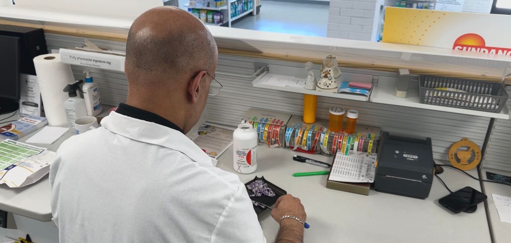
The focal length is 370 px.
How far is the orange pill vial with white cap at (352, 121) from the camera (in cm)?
159.5
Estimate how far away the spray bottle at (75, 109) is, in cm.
180.5
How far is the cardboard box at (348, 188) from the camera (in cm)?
141.8
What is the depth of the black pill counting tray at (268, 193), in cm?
135.2
